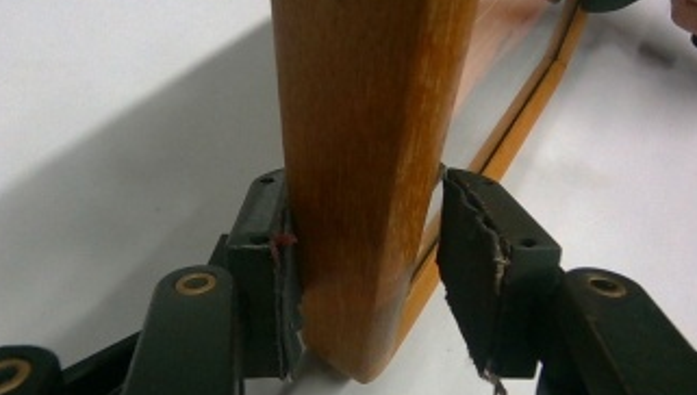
From where this photo was taken, how far away is the surface at (x=548, y=137)? Use inches. No need to be exact.
=> 8
Determine whether the surface at (x=467, y=139) or the surface at (x=185, y=328) is closer to the camera.
=> surface at (x=185, y=328)
Camera distance of the surface at (x=268, y=387)? Use inches. No need to be exact.
=> 5
Judging by depth only, is the surface at (x=309, y=51) nearer to the viewer than the surface at (x=556, y=111)?
=> yes
What's the distance from my viewpoint to the surface at (x=533, y=116)? Use inches. No need to be exact.
=> 8
what is distance between the surface at (x=556, y=111) and the surface at (x=268, y=387)
Use inches. No need to be exact.
=> 7
how far the surface at (x=185, y=328) from the surface at (x=548, y=137)
Use inches. No need to be exact.
=> 7
